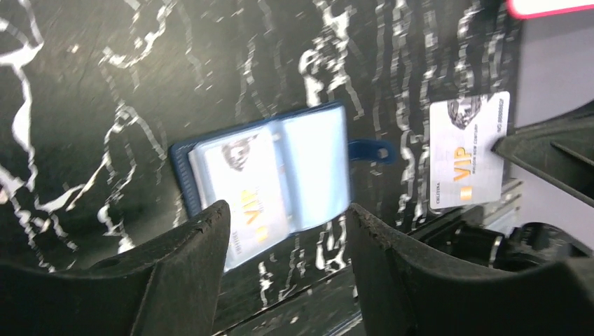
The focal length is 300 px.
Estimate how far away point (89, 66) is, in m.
0.163
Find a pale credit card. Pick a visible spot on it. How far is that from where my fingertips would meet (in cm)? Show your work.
Where the fingertips would meet: pixel (286, 207), depth ~ 14.9 cm
Pale credit card: pixel (466, 119), depth ~ 21.2 cm
Ahead = object depth - fingertip depth = 21.2 - 14.9 = 6.3 cm
Right of the fingertips ~ 12.6 cm
Down from the fingertips ~ -5.4 cm
Total distance = sqrt(ahead**2 + right**2 + down**2) = sqrt(6.3**2 + 12.6**2 + (-5.4)**2) = 15.1 cm
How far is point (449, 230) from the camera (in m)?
0.449
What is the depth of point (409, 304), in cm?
7.0
